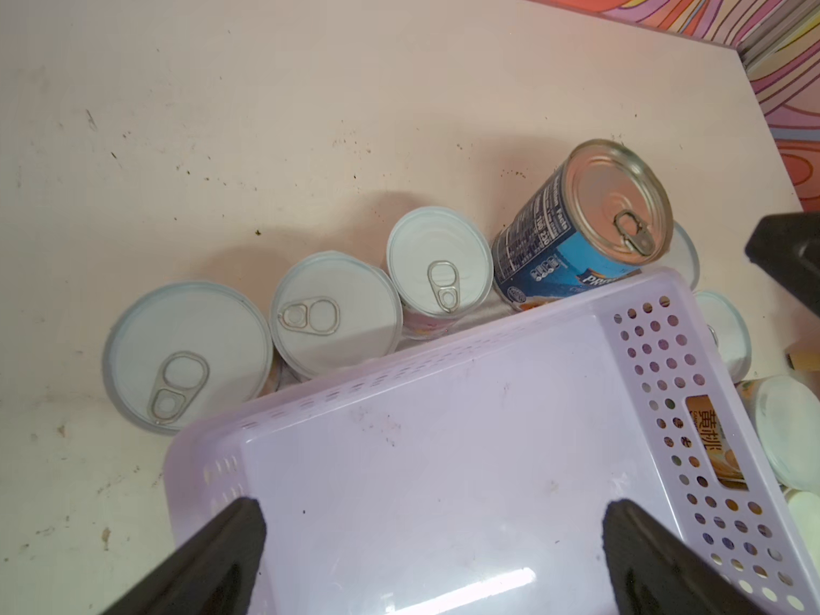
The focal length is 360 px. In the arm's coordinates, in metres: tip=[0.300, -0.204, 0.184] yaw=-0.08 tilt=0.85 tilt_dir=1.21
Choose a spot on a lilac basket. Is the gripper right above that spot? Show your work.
Lilac basket: at (656, 390)
Spot straight below the gripper: (359, 478)
Offset right in the picture: about 0.241 m
Offset up in the picture: about 0.059 m
Picture right, in the arm's axes = (cos(yaw), sin(yaw)) = (cos(-0.08), sin(-0.08)) = (0.997, -0.080)
Picture up, in the arm's axes = (-sin(yaw), cos(yaw)) = (0.080, 0.997)
Move = offset right * picture right + offset up * picture up = 0.241 * (0.997, -0.080) + 0.059 * (0.080, 0.997) = (0.245, 0.040) m
Target = tip + move = (0.300, -0.204) + (0.245, 0.040) = (0.545, -0.164) m
Distance to move = sqrt(0.245^2 + 0.040^2) = 0.248 m
Lined up (within 0.02 m)? 0.248 >= 0.02, so no
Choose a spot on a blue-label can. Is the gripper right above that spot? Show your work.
Blue-label can: at (573, 239)
Spot straight below the gripper: (359, 478)
Offset right in the picture: about 0.113 m
Offset up in the picture: about 0.131 m
Picture right, in the arm's axes = (cos(yaw), sin(yaw)) = (cos(-0.08), sin(-0.08)) = (0.997, -0.080)
Picture up, in the arm's axes = (-sin(yaw), cos(yaw)) = (0.080, 0.997)
Move = offset right * picture right + offset up * picture up = 0.113 * (0.997, -0.080) + 0.131 * (0.080, 0.997) = (0.123, 0.122) m
Target = tip + move = (0.300, -0.204) + (0.123, 0.122) = (0.423, -0.082) m
Distance to move = sqrt(0.123^2 + 0.122^2) = 0.173 m
Lined up (within 0.02 m)? 0.173 >= 0.02, so no
